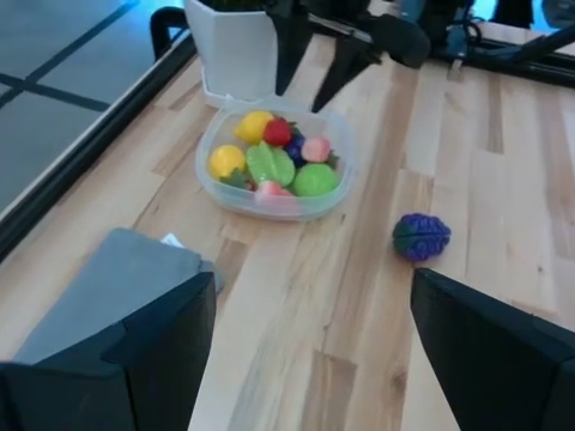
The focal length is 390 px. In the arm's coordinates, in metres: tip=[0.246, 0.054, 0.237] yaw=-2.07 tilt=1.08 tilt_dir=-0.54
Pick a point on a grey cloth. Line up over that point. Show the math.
Grey cloth: pixel (137, 267)
Going straight down, the gripper lands: below the image
Error right in the image ≈ -0.128 m
Error up in the image ≈ 0.156 m
Image right, in the arm's axes = (cos(yaw), sin(yaw)) = (cos(-2.07), sin(-2.07)) = (-0.479, -0.878)
Image up, in the arm's axes = (-sin(yaw), cos(yaw)) = (0.878, -0.479)
Move = error right × image right + error up × image up = -0.128 × (-0.479, -0.878) + 0.156 × (0.878, -0.479) = (0.198, 0.038) m
New position = tip + move = (0.246, 0.054) + (0.198, 0.038) = (0.444, 0.092) m
Distance to move = √(0.198² + 0.038²) = 0.202 m
Already lined up (within 0.02 m)? 0.202 ≥ 0.02, so no
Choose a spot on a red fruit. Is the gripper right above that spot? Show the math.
Red fruit: pixel (278, 133)
Going straight down, the gripper lands: below the image
Error right in the image ≈ 0.005 m
Error up in the image ≈ 0.308 m
Image right, in the arm's axes = (cos(yaw), sin(yaw)) = (cos(-2.07), sin(-2.07)) = (-0.479, -0.878)
Image up, in the arm's axes = (-sin(yaw), cos(yaw)) = (0.878, -0.479)
Move = error right × image right + error up × image up = 0.005 × (-0.479, -0.878) + 0.308 × (0.878, -0.479) = (0.268, -0.152) m
New position = tip + move = (0.246, 0.054) + (0.268, -0.152) = (0.514, -0.098) m
Distance to move = √(0.268² + (-0.152)²) = 0.308 m
Lined up (within 0.02 m)? 0.308 ≥ 0.02, so no
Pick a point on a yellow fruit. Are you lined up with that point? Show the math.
Yellow fruit: pixel (249, 131)
Going straight down, the gripper lands: below the image
Error right in the image ≈ -0.029 m
Error up in the image ≈ 0.336 m
Image right, in the arm's axes = (cos(yaw), sin(yaw)) = (cos(-2.07), sin(-2.07)) = (-0.479, -0.878)
Image up, in the arm's axes = (-sin(yaw), cos(yaw)) = (0.878, -0.479)
Move = error right × image right + error up × image up = -0.029 × (-0.479, -0.878) + 0.336 × (0.878, -0.479) = (0.309, -0.135) m
New position = tip + move = (0.246, 0.054) + (0.309, -0.135) = (0.555, -0.081) m
Distance to move = √(0.309² + (-0.135)²) = 0.337 m
Lined up (within 0.02 m)? 0.337 ≥ 0.02, so no
